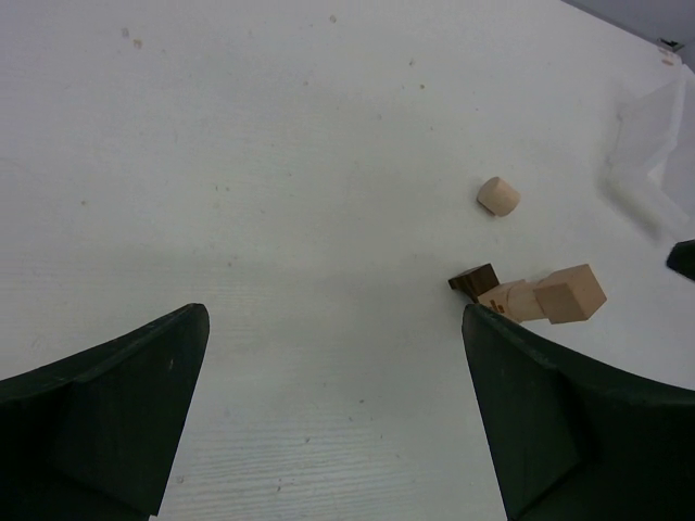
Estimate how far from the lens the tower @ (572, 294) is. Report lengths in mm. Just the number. 286
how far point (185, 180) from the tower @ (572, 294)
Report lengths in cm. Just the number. 28.5
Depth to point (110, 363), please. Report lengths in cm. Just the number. 9.5
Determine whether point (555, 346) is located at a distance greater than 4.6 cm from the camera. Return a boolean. true
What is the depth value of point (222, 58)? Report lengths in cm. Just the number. 34.4
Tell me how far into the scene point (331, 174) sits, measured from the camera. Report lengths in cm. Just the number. 36.2
